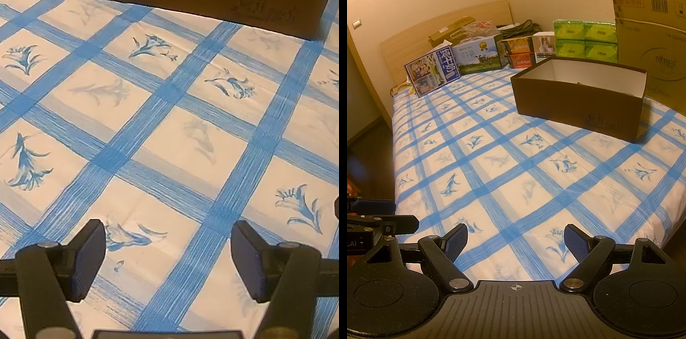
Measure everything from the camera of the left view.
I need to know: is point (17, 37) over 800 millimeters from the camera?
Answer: no
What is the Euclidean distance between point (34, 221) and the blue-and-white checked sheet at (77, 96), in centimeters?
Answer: 15.1 centimeters
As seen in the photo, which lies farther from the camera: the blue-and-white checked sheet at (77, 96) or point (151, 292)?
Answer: the blue-and-white checked sheet at (77, 96)
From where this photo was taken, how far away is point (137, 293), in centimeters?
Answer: 28.9 centimeters
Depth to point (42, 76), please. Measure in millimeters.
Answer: 410 millimeters
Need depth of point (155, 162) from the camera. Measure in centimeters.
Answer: 36.3 centimeters
